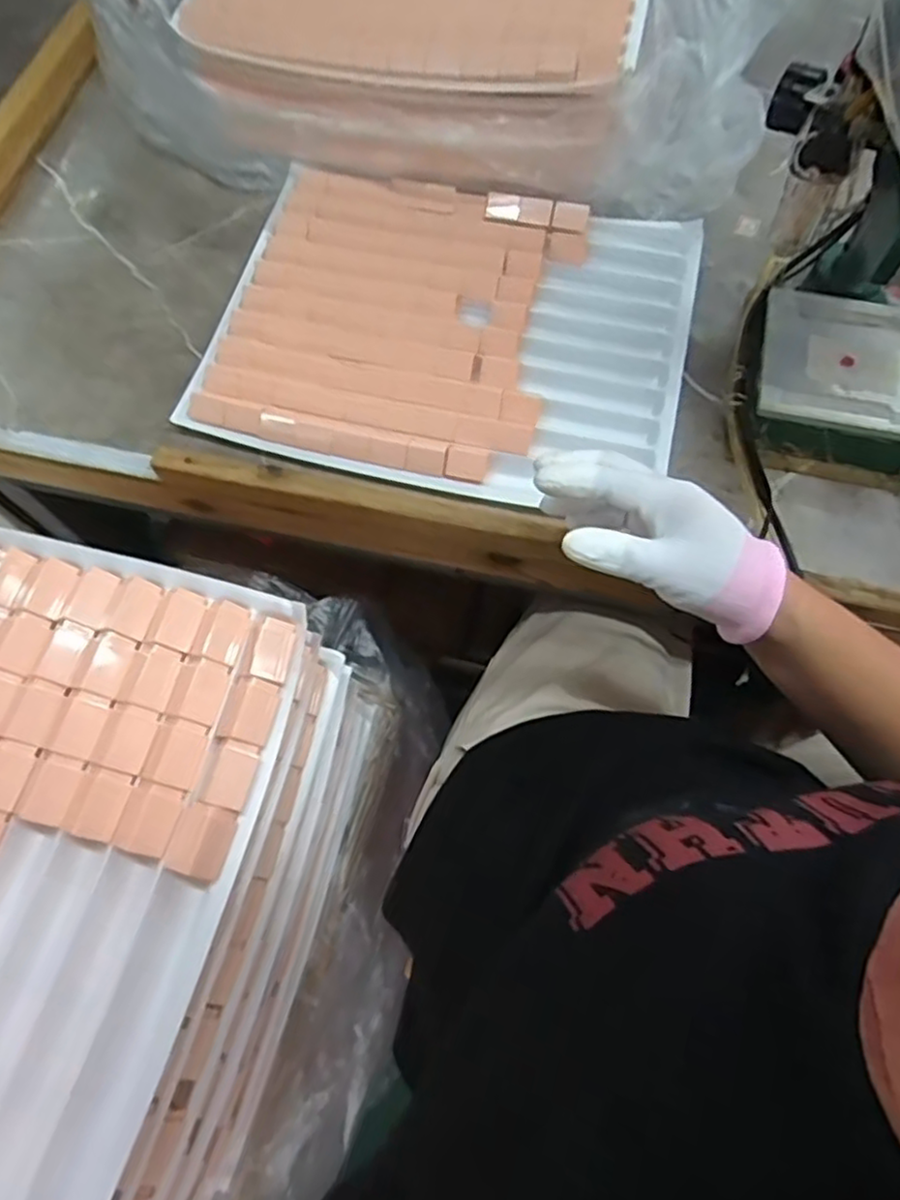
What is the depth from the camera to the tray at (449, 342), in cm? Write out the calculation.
Edge pixels: (222, 313), (682, 383)
Actual size across the line of sight ≈ 39.2 cm
Apparent size = √((682 − 222)² + (383 − 313)²) = 465 px
Focal length ≈ 680 px
Depth = focal length × actual size / apparent size = 680 × 39.2 / 465 = 57.3 cm
